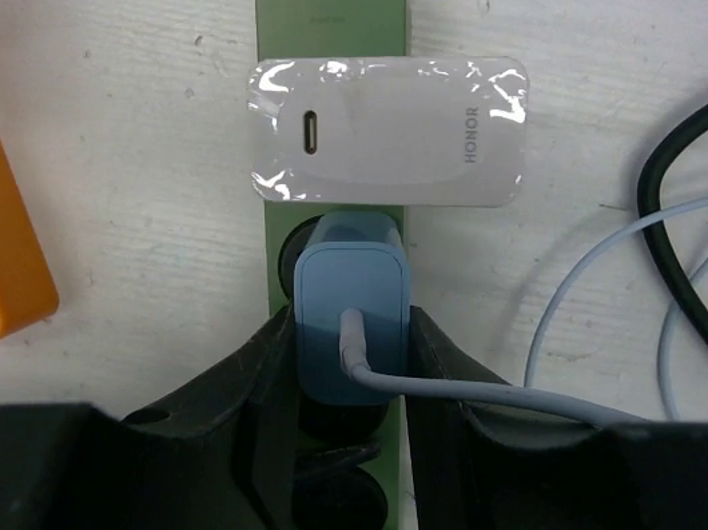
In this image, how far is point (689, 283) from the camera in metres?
0.175

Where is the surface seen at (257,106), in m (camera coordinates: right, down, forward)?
(-0.019, -0.032, 0.105)

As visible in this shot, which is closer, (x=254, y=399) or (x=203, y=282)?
(x=254, y=399)

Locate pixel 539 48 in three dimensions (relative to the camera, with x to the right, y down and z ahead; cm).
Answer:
(6.2, -7.3, 17.4)

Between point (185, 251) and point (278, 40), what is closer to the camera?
point (278, 40)

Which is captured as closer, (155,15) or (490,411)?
(490,411)

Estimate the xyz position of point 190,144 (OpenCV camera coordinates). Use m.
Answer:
(-0.062, -0.045, 0.198)

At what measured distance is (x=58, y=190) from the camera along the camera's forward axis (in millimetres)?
209

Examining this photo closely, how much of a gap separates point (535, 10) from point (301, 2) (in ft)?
0.256

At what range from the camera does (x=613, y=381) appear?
0.199 metres

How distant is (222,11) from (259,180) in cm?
10.9

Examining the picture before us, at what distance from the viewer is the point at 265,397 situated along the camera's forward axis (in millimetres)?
86

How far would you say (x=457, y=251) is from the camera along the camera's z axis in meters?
0.195

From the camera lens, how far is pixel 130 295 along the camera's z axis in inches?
8.51

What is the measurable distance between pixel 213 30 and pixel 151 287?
10.2cm

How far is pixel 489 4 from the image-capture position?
173 mm

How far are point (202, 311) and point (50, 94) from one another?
4.01 inches

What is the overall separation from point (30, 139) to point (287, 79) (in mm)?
154

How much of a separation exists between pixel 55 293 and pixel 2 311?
2.8 cm

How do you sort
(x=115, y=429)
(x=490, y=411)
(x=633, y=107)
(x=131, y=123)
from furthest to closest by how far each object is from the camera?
(x=131, y=123) → (x=633, y=107) → (x=490, y=411) → (x=115, y=429)

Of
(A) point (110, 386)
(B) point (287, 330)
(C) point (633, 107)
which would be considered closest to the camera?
(B) point (287, 330)

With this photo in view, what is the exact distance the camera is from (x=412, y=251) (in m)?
0.197

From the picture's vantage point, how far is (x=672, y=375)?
196mm
